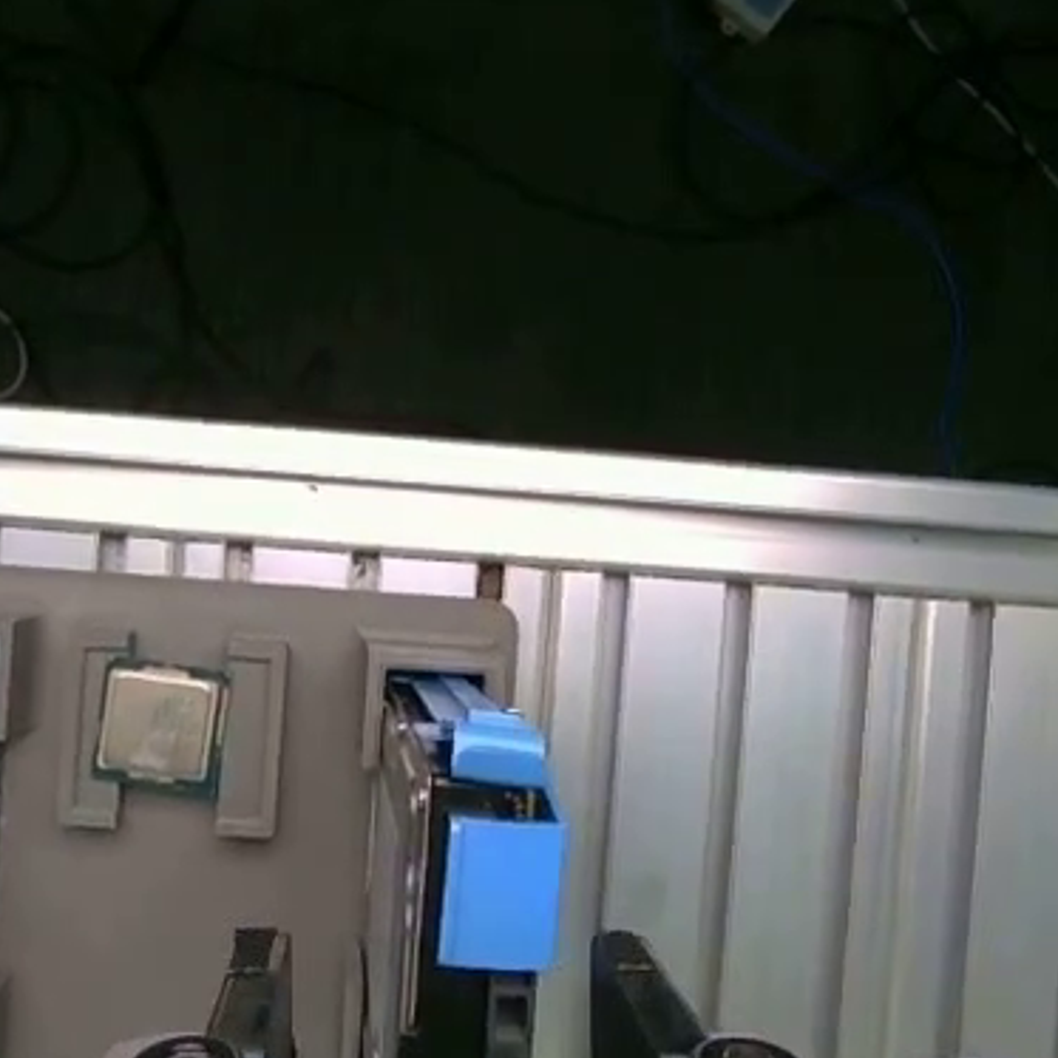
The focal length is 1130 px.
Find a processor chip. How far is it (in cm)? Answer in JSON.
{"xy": [165, 713], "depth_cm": 33.2}
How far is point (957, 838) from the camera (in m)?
0.36
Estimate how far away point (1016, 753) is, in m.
0.36
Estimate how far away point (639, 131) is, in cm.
118.1
